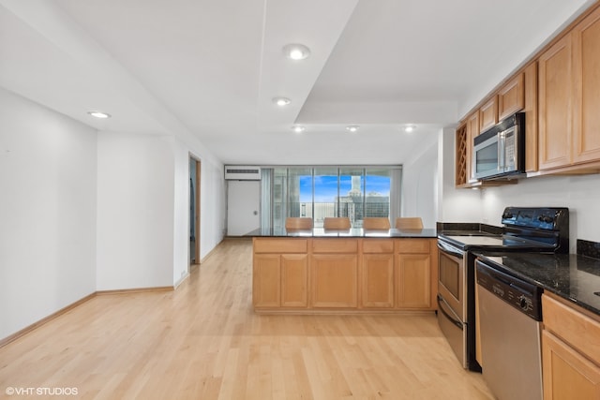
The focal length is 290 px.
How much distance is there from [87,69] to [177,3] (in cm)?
92

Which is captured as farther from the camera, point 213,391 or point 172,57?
point 172,57

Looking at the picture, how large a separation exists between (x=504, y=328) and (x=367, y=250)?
156 cm

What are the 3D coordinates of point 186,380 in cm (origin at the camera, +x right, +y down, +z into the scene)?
(-79, 125, 198)

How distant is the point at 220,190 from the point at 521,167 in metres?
7.03

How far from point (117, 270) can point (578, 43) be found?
4.83 m

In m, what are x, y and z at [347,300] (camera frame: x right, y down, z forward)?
(0.52, 1.09, 3.12)

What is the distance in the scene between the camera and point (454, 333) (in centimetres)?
236

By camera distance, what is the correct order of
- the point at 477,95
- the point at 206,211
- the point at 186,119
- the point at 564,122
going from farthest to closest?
the point at 206,211 → the point at 186,119 → the point at 477,95 → the point at 564,122

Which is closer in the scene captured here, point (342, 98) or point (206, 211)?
point (342, 98)

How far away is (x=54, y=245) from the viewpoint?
2994 mm

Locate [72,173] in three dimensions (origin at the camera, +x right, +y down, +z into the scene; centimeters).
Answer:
(-258, -30, 326)

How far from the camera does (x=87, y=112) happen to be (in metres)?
2.96

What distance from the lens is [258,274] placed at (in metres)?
3.14

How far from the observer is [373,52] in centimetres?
227

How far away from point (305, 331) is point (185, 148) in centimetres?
319

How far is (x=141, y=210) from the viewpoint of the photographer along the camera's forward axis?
382 centimetres

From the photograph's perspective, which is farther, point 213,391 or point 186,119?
point 186,119

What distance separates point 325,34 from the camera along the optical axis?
1673 millimetres

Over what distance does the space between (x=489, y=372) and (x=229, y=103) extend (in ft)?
10.7

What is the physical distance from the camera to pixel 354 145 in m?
5.78

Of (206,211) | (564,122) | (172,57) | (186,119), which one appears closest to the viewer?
(564,122)

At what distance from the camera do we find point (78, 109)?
2.85 metres
